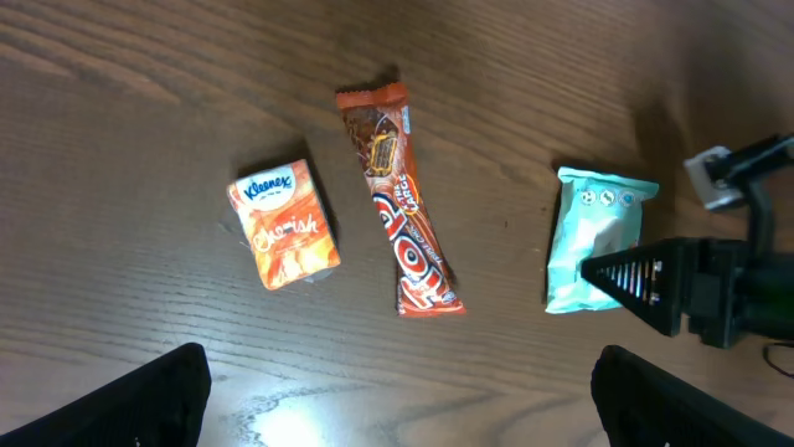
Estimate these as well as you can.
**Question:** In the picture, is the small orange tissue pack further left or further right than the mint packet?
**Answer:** Left

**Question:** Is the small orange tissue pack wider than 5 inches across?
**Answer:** No

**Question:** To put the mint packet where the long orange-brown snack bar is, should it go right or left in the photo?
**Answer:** Left

